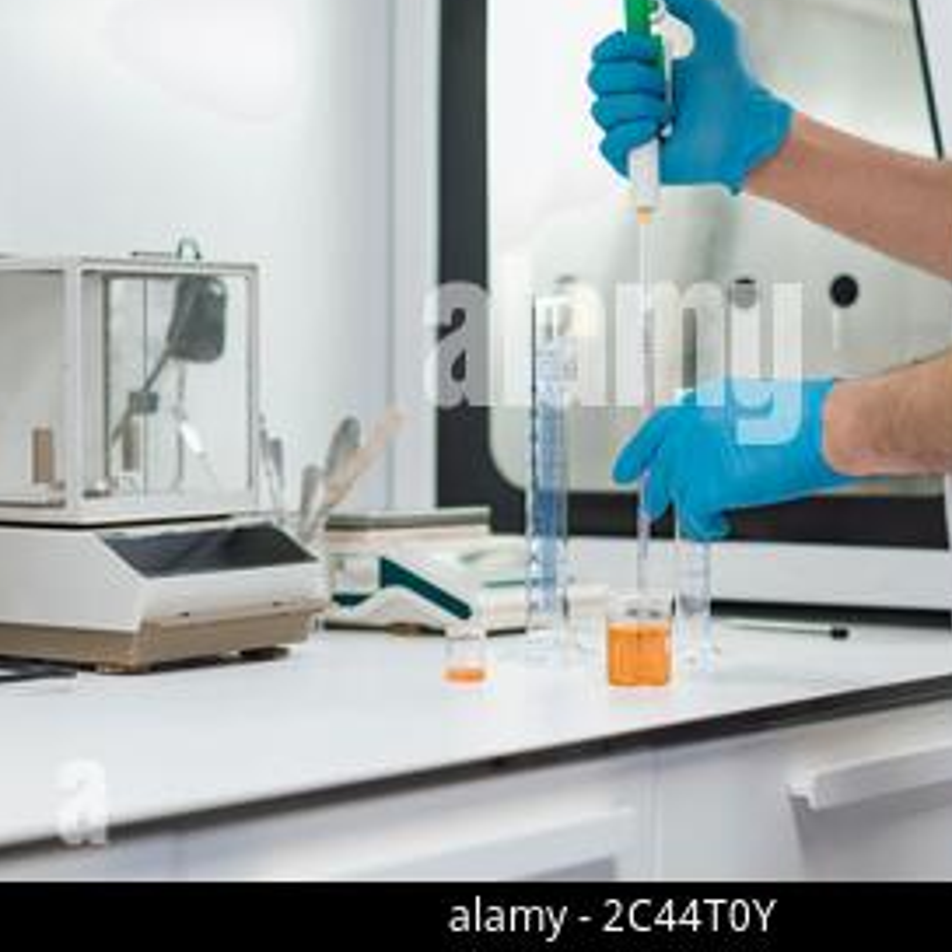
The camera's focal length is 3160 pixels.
[INFO] the analytical balance range from camera (centimetres): 252
[INFO] camera range to the pipette (centimetres): 244
[INFO] distance the blue nitrile glove at pixel x=733, y=453 to the analytical balance at pixel x=92, y=463 (centimetres): 55
